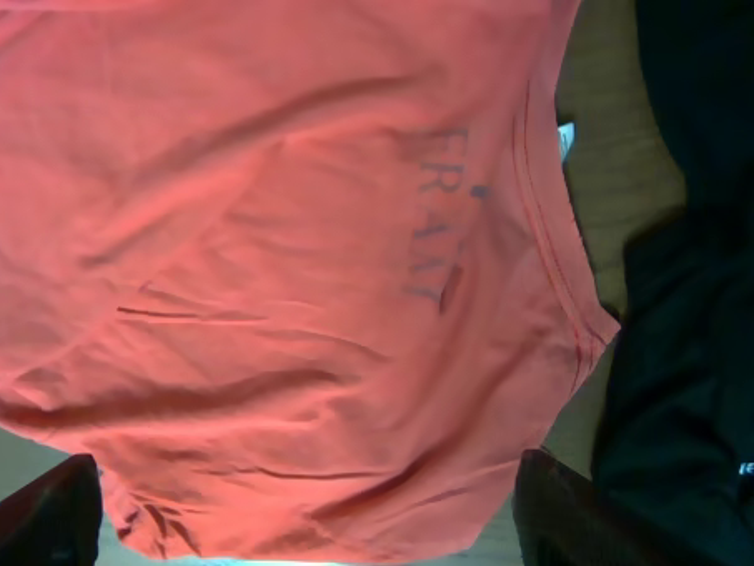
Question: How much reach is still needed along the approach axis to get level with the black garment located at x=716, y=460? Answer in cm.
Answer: 15.5 cm

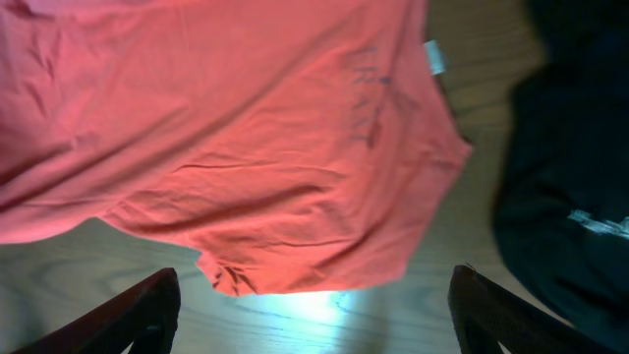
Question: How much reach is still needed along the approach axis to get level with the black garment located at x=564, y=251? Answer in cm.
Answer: 18.4 cm

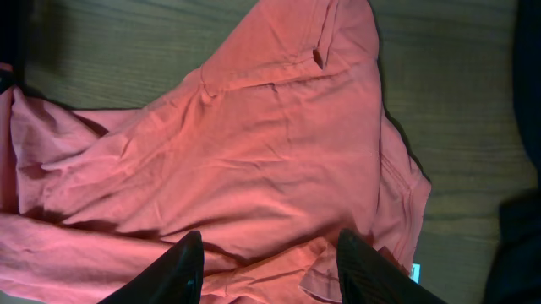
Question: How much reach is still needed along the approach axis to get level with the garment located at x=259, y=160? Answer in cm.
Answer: 20.9 cm

